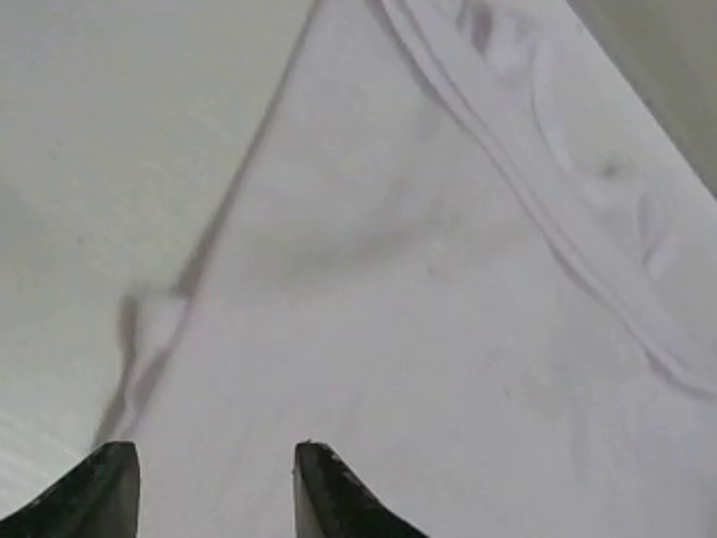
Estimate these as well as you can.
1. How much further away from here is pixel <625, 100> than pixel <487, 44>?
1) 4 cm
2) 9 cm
2
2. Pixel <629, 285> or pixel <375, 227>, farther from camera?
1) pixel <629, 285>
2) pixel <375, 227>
1
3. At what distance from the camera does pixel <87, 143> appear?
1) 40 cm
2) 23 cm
2
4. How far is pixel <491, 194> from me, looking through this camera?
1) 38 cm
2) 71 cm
1
